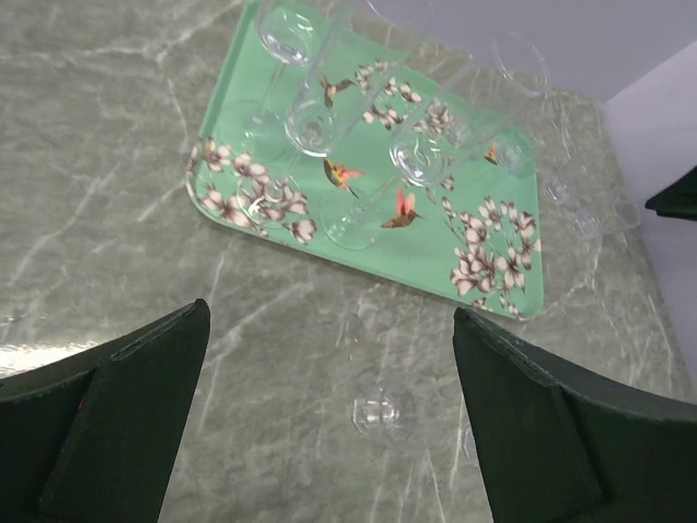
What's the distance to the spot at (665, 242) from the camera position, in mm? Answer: 723mm
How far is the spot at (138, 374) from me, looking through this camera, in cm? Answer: 10.1cm
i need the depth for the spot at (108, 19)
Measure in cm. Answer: 41.8cm
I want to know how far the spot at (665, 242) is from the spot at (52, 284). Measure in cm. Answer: 87.3cm
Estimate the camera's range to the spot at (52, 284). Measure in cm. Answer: 32.7cm
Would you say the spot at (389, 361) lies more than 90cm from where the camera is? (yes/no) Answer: No
